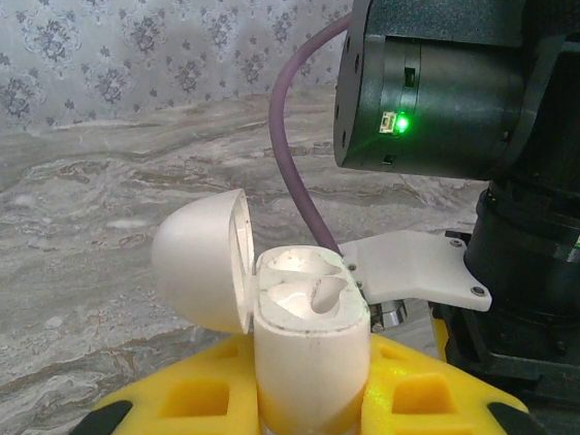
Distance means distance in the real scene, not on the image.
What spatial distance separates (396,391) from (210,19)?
0.647 m

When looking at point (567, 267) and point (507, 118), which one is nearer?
point (507, 118)

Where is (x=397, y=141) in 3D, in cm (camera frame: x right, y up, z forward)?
(3.5, 2.5, 13.1)

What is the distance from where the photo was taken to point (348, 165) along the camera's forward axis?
142 mm

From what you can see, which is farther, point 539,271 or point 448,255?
point 448,255

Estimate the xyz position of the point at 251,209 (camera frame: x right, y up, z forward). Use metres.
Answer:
(-0.038, 0.008, 0.404)

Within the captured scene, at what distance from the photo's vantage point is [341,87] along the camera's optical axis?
0.515 ft

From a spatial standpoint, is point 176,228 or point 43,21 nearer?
point 176,228

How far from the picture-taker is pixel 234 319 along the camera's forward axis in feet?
0.224

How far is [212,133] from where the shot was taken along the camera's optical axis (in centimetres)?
54.3

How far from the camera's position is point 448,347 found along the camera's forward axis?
185 mm

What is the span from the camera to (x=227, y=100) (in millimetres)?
647

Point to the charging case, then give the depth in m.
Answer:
(310, 347), 0.061 m

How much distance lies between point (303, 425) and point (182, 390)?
0.069 feet

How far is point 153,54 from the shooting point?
58.5cm

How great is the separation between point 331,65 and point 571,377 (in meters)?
0.728

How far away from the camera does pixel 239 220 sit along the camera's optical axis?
3.16 inches

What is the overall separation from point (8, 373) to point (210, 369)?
243 millimetres
